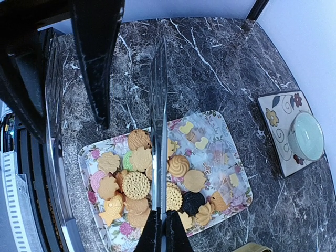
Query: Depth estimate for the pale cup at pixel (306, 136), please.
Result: Around 345 millimetres.
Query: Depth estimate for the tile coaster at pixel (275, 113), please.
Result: Around 394 millimetres.
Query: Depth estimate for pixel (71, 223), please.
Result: Around 75 millimetres.
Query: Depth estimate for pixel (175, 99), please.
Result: Around 377 millimetres.
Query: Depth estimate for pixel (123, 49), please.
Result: Around 407 millimetres.
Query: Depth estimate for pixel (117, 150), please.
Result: Around 323 millimetres.
